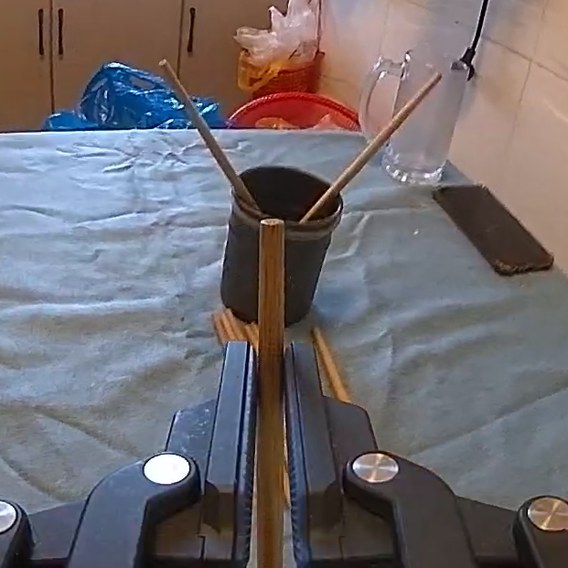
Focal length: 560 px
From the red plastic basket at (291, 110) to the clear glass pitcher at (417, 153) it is 53 cm.
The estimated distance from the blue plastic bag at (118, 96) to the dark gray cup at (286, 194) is 69 cm.
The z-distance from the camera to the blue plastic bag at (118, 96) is 103 cm.
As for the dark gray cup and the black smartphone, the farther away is the black smartphone.
